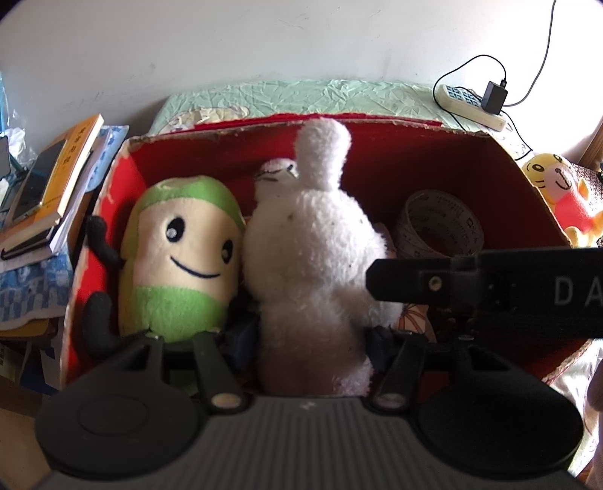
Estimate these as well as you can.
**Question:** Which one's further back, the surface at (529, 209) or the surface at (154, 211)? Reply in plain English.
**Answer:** The surface at (529, 209) is further away.

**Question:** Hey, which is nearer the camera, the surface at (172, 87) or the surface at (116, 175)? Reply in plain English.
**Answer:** The surface at (116, 175) is closer to the camera.

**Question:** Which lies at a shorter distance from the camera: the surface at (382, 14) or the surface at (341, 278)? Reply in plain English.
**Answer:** The surface at (341, 278) sits closer.

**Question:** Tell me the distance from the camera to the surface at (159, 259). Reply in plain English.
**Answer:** Its depth is about 11.8cm.

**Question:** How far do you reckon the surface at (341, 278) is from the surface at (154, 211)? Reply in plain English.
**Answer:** Approximately 10.0cm.

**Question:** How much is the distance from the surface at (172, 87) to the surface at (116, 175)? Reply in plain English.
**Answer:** I get 46.1cm.

